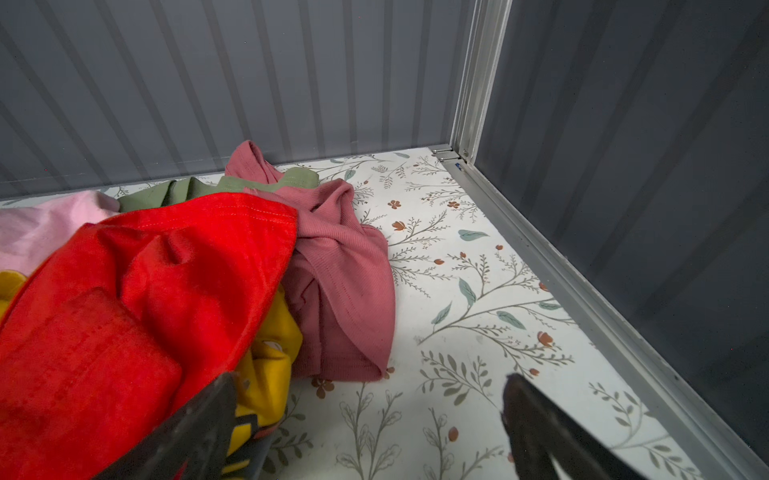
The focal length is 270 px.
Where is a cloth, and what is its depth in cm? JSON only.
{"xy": [337, 281], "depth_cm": 20.5}
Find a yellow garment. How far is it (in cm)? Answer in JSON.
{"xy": [262, 372], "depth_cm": 12.1}
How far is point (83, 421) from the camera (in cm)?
8.6
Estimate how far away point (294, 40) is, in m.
0.365
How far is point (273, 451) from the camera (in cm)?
16.5
